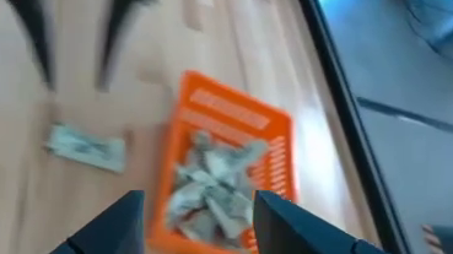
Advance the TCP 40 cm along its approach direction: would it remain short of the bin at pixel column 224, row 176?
no
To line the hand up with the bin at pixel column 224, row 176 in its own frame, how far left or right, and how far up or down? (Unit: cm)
Move 3 cm right and 9 cm down.
